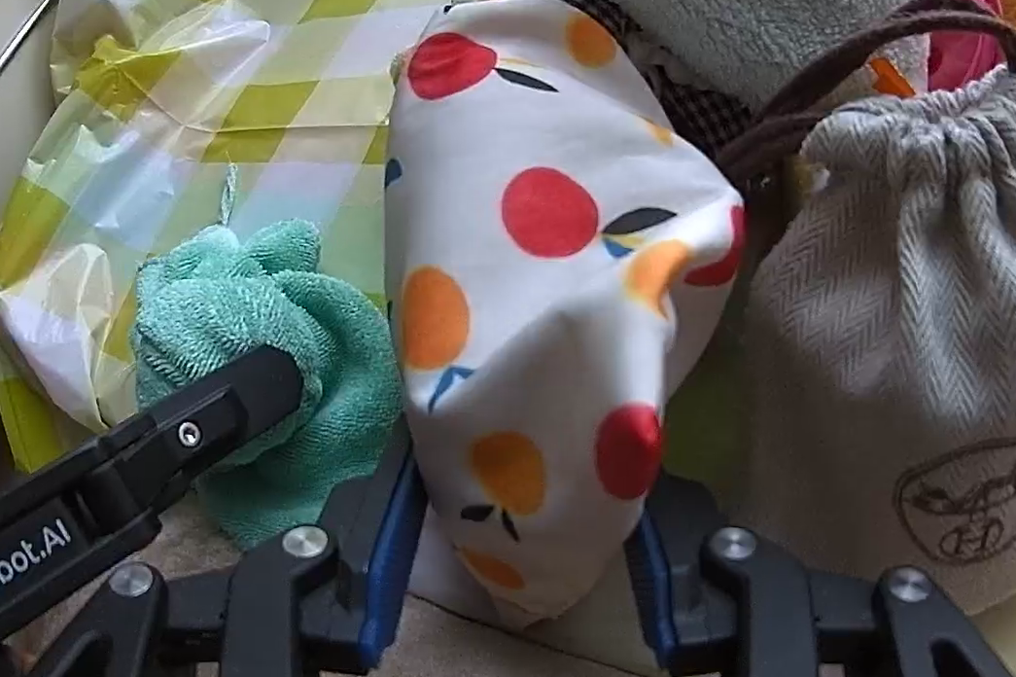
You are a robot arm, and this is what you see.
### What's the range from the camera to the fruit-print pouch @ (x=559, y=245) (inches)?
Close to 3.6 inches.

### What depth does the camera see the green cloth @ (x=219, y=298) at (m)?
About 0.149 metres from the camera.

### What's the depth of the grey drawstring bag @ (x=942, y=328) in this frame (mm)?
Approximately 73 millimetres.

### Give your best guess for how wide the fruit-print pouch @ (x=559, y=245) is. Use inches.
2.2 inches, roughly.

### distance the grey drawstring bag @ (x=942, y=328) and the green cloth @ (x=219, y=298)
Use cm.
Just about 16.4 centimetres.

